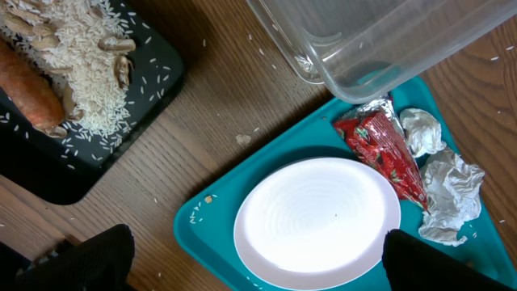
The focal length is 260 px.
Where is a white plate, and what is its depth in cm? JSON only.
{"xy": [318, 214], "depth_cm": 30.2}
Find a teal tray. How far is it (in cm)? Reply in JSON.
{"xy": [311, 140], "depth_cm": 26.9}
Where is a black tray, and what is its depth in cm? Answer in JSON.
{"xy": [33, 164], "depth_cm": 24.9}
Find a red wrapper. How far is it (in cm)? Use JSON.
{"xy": [365, 128], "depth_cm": 24.0}
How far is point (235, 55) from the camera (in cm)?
23.7
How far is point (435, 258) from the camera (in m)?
0.07
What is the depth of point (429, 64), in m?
0.14
